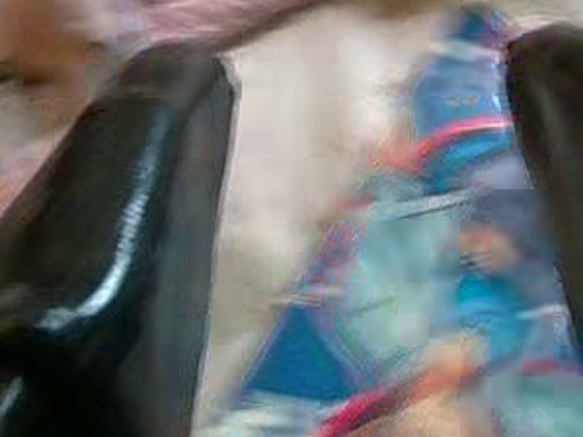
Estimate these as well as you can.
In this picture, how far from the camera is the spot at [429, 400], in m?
~0.241 m
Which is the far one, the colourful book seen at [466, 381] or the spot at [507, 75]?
The colourful book seen at [466, 381]
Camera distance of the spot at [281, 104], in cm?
~32.7 cm
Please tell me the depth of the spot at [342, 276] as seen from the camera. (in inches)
~10.5 in
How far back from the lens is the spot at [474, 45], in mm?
~316 mm
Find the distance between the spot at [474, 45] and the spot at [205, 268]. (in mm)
~257 mm
